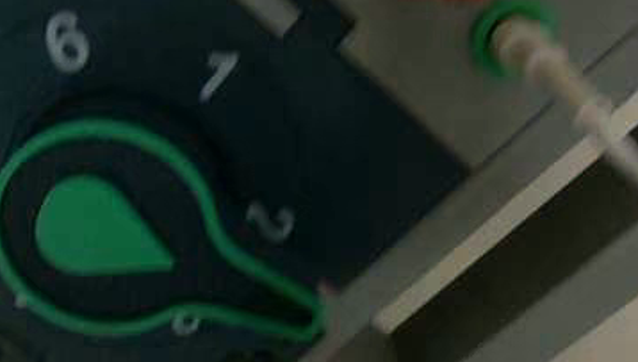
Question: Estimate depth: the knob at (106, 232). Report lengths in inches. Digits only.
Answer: 5.2

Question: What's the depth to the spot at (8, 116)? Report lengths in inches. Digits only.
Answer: 5.6

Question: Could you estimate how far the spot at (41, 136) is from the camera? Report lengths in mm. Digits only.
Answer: 125

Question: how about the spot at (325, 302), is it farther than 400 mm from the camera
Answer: No

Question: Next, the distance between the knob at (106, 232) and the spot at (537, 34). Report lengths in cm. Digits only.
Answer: 8.0

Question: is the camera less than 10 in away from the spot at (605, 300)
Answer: Yes

